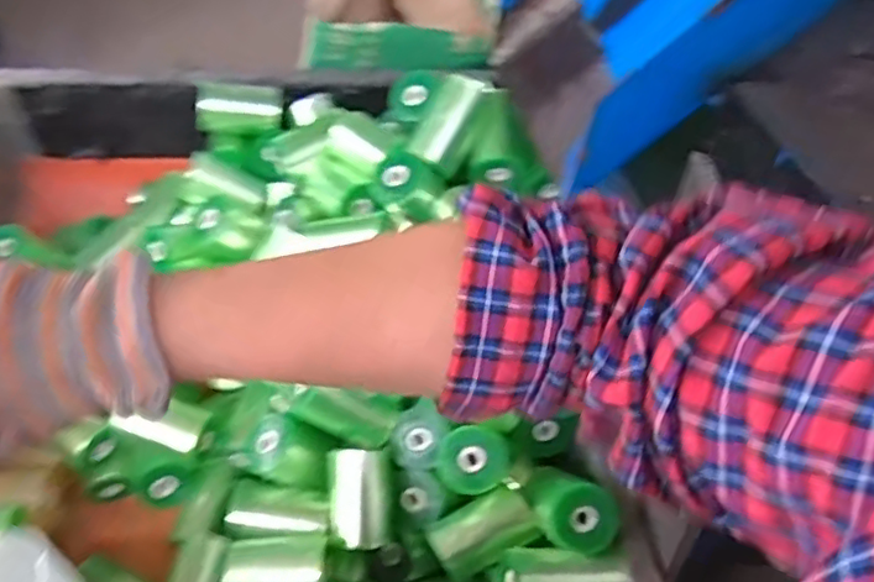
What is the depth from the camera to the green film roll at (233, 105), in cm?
104.3
